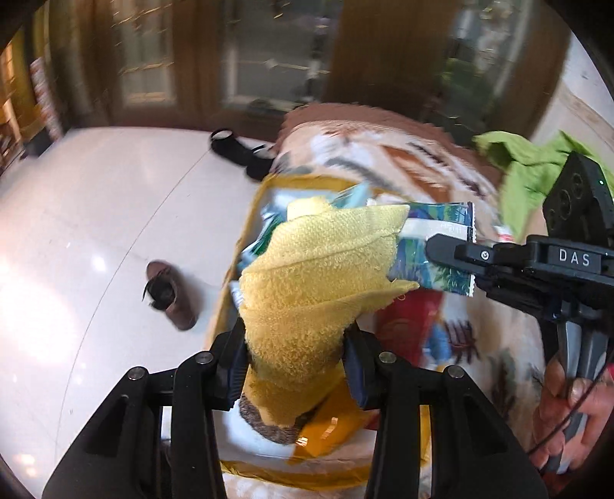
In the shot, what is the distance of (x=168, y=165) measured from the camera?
3.065 ft

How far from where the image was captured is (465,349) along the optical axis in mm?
212

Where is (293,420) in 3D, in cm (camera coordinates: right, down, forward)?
(-0.1, 9.8, 11.2)

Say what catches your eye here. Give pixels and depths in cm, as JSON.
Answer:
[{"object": "yellow-rimmed open box", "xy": [251, 218], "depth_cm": 22.2}, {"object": "folded yellow terry towel", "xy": [318, 276], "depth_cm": 8.6}]

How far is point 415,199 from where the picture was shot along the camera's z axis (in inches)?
12.89

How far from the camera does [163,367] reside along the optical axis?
1.657 feet

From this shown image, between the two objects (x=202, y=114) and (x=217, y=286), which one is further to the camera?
(x=202, y=114)

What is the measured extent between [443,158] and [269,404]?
0.561 m

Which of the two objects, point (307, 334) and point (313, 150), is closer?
point (307, 334)

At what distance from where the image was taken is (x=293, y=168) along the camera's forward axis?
1.087 feet

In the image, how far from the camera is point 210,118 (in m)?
1.050

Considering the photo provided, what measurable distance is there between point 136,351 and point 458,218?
737 millimetres

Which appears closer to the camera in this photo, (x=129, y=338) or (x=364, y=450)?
(x=364, y=450)

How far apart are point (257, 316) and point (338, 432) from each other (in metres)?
0.105

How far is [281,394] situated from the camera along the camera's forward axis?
100 mm

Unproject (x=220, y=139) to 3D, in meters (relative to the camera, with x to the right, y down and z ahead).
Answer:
(-0.320, -0.477, 0.887)

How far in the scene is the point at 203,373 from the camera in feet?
0.216

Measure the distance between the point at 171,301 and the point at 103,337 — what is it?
0.303 m
